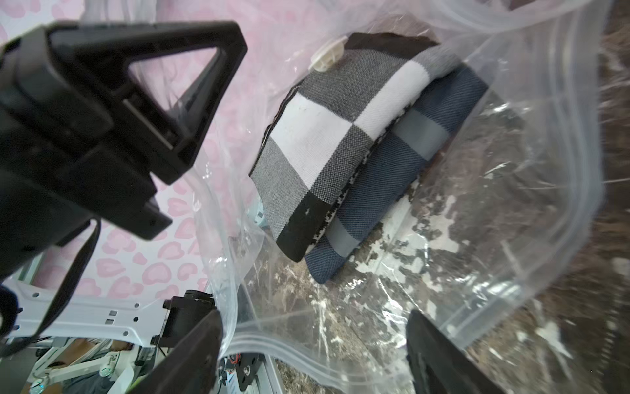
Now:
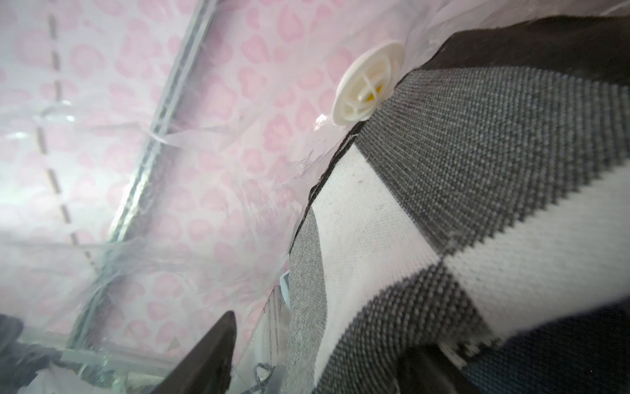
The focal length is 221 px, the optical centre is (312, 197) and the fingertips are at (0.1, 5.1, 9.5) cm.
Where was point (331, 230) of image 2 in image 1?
[289, 139]
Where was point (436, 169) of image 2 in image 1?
[342, 91]
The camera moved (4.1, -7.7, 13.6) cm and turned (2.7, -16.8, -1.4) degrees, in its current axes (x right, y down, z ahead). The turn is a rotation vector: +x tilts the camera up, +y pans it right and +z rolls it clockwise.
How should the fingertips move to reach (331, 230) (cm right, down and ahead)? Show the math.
In image 1: (289, 139)
Lens distortion: small, but non-square pixels can throw off triangulation
Estimated depth ≈ 17.6 cm
Right of the camera ≈ 1.6 cm
Down from the camera ≈ 2.5 cm
From the fingertips = (right, down, depth) − fingertips = (1.6, 2.5, 17.6) − (0.1, 5.1, 9.5) = (1.5, -2.6, 8.1) cm
Would closing now pinch that exact spot? no
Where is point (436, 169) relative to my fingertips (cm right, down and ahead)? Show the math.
In image 1: (342, 91)
Lens distortion: small, but non-square pixels can throw off triangulation
Estimated depth ≈ 11.4 cm
Right of the camera = (x − centre x) × depth ÷ focal length = (436 − 312) × 11.4 ÷ 221 = 6.4 cm
Down from the camera = (y − centre y) × depth ÷ focal length = (169 − 197) × 11.4 ÷ 221 = -1.4 cm
From the fingertips = (right, down, depth) − fingertips = (6.4, -1.4, 11.4) − (0.1, 5.1, 9.5) = (6.3, -6.5, 1.9) cm
Would closing now pinch that exact spot? no
